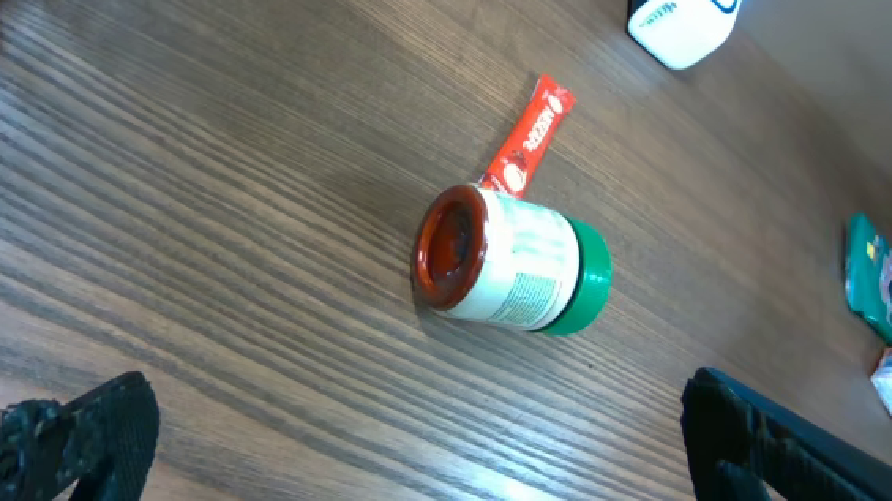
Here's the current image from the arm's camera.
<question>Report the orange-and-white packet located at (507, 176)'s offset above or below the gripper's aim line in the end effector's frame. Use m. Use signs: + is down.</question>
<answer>0.047</answer>
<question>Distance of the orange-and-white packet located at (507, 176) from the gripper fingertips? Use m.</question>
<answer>0.242</answer>
